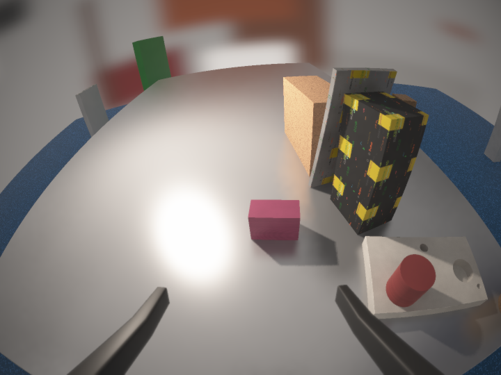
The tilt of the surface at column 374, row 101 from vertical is 90°.
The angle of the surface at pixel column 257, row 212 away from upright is 90°.
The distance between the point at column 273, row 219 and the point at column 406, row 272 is 0.174 metres.
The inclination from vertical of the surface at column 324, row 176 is 12°.
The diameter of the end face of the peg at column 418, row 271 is 0.046 metres.
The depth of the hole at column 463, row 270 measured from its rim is 0.015 metres.
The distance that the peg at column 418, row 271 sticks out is 0.043 metres.
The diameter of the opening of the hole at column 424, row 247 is 0.014 metres.
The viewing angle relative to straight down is 50°.
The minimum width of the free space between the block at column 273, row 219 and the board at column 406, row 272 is 0.094 metres.
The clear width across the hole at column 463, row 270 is 0.040 metres.
